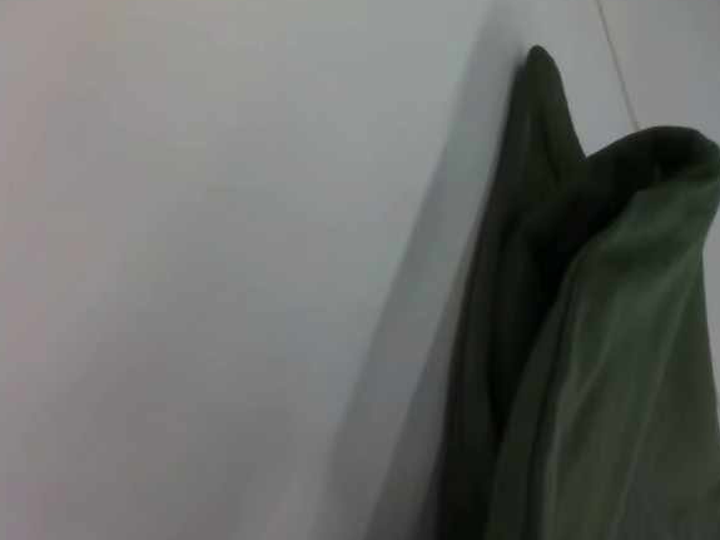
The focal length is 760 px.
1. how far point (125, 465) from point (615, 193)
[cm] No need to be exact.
19 centimeters
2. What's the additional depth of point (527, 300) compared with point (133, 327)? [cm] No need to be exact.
12 centimeters
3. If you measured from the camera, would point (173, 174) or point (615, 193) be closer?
Point (173, 174)
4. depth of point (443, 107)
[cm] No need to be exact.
23 centimeters
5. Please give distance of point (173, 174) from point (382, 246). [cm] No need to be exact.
7 centimeters
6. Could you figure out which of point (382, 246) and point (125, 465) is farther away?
Point (382, 246)
